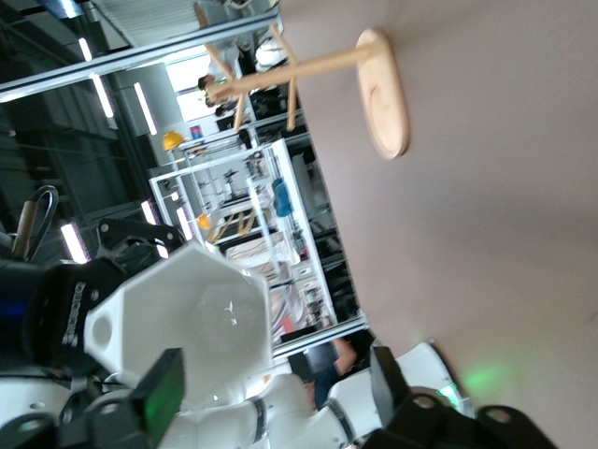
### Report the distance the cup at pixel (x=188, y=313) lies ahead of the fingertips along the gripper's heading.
0.015 meters.

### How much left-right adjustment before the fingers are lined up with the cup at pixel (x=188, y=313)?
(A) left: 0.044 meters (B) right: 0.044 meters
A

